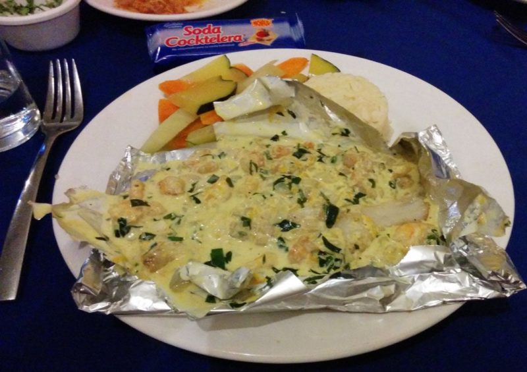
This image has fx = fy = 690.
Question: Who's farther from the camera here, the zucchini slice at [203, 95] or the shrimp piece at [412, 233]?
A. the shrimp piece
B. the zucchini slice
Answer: B.

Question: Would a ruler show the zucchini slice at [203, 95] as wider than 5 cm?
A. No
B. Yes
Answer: A.

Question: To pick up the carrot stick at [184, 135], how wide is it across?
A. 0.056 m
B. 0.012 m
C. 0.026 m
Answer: B.

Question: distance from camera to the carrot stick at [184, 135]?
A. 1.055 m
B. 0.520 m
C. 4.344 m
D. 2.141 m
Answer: B.

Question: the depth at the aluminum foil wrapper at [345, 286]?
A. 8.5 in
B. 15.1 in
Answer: B.

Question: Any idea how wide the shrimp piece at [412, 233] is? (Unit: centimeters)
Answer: 1.4 cm.

